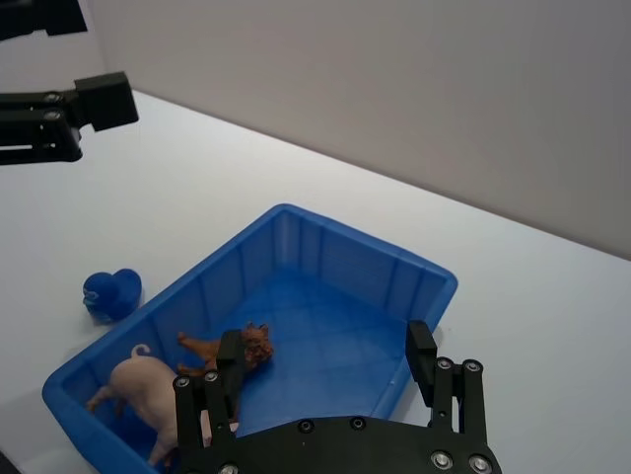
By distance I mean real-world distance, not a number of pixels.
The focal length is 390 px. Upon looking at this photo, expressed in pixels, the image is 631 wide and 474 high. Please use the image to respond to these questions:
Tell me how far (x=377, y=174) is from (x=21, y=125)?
467 millimetres

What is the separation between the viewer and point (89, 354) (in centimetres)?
23.9

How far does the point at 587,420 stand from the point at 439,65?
1.238 feet

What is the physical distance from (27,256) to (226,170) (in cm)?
25.4

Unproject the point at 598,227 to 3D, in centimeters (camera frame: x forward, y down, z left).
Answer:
(44.3, -1.1, -32.9)

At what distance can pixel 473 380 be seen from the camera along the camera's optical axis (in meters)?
0.14

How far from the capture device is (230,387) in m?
0.15

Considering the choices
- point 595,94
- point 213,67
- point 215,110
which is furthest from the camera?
point 215,110

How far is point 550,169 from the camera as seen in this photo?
17.29 inches

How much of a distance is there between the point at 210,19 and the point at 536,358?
0.61m

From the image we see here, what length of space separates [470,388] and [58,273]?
404 mm

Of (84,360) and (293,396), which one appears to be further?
(293,396)

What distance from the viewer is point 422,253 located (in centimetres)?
43.3

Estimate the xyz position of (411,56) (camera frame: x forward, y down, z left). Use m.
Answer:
(0.459, -0.215, -0.117)

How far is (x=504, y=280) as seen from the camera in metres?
0.40

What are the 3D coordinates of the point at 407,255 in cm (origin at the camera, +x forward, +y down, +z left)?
(32.3, 1.5, -7.8)

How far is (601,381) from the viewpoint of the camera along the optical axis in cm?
32.1

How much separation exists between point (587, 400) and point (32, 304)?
49.2 cm

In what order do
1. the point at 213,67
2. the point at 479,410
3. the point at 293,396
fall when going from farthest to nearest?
the point at 213,67 > the point at 293,396 > the point at 479,410

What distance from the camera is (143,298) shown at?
37.3cm

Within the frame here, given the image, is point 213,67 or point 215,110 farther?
point 215,110

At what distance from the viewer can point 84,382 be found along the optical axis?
236 mm

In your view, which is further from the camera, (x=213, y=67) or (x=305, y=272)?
(x=213, y=67)
